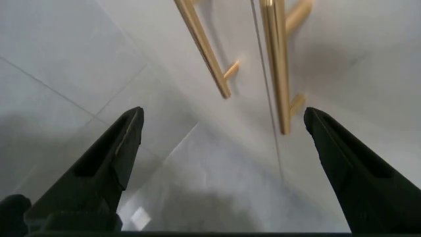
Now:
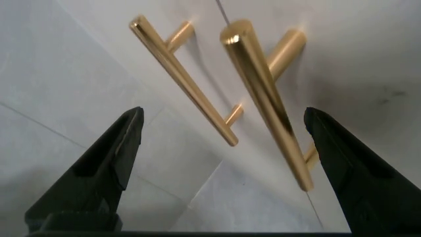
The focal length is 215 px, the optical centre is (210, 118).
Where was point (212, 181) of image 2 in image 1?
[188, 141]
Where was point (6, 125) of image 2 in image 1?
out of view
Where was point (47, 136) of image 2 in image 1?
[25, 82]
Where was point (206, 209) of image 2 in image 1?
[181, 166]
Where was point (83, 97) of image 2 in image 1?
[65, 45]
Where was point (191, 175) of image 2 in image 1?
[169, 134]
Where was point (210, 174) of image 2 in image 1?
[187, 134]
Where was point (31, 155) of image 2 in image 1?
[7, 100]
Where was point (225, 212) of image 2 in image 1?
[198, 169]
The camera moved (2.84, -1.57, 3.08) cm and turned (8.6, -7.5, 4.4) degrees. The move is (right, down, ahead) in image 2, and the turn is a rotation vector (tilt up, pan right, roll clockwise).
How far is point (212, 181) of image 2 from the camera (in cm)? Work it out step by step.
Match in image 1: (188, 141)
Lens distortion: small
Without the rotation = (188, 141) rotated by (-8.6, 7.5, -4.4) degrees = (219, 175)
Parallax in x = 219 - 212 = 7 px, too small to triangulate
Depth by eye ≈ 85.8 cm
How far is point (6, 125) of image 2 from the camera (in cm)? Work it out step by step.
Match in image 1: out of view, so can't triangulate
Depth by eye ≈ 40.9 cm
